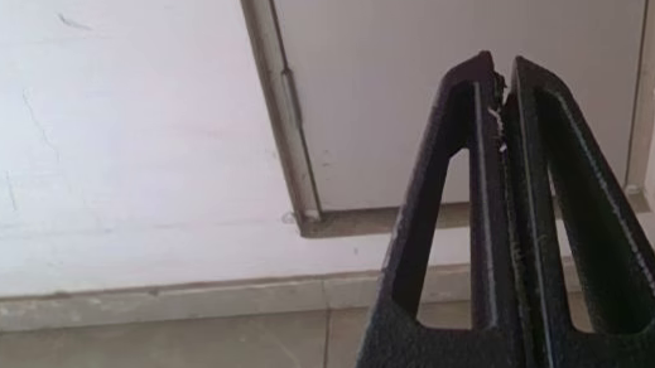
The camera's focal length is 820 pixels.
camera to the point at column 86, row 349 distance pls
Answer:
The point at column 86, row 349 sits about 1516mm away.
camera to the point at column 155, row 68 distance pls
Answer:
The point at column 155, row 68 sits about 1153mm away.
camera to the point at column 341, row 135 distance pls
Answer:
The point at column 341, row 135 sits about 1261mm away.
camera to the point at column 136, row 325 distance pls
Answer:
The point at column 136, row 325 sits about 1533mm away.
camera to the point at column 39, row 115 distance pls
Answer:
The point at column 39, row 115 sits about 1228mm away.
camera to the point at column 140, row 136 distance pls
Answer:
The point at column 140, row 136 sits about 1244mm away.
